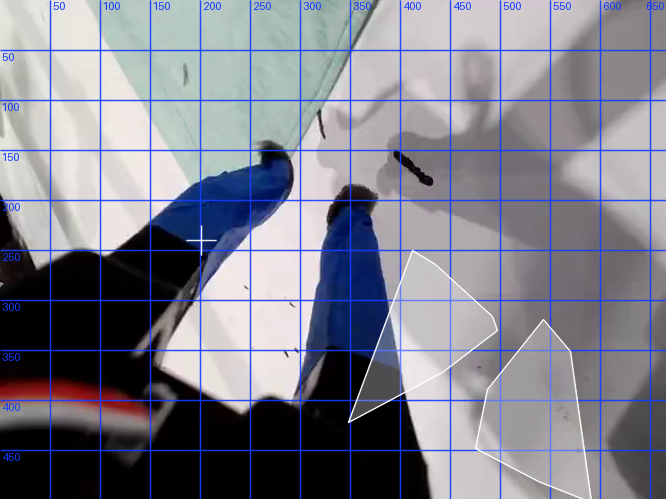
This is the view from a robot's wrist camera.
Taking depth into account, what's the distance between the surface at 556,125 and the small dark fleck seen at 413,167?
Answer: Approximately 44 millimeters.
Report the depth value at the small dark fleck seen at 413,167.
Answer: Approximately 152 millimeters.
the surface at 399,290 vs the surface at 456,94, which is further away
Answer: The surface at 399,290.
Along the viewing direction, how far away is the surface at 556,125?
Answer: Approximately 117 millimeters.
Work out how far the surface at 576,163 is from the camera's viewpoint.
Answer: Approximately 117 millimeters.
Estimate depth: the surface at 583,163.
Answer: Approximately 116 millimeters.
